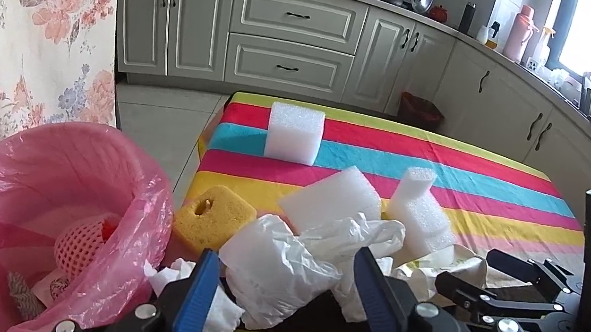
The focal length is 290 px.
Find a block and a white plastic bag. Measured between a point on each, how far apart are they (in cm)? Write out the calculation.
Block: at (294, 128), depth ≈ 34.1 cm
White plastic bag: at (273, 276), depth ≈ 18.8 cm
Gap across the image ≈ 12.8 cm
Depth gap = 34.1 - 18.8 = 15.3 cm
Distance = √(gap across the image² + depth gap²) = √(12.8² + 15.3²) = 19.9 cm
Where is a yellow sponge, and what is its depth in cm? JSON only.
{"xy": [205, 222], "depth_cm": 23.9}
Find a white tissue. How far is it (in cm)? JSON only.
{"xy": [223, 314], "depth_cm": 16.3}
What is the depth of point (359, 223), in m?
0.22
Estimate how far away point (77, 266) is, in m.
0.25
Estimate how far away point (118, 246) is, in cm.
14.5
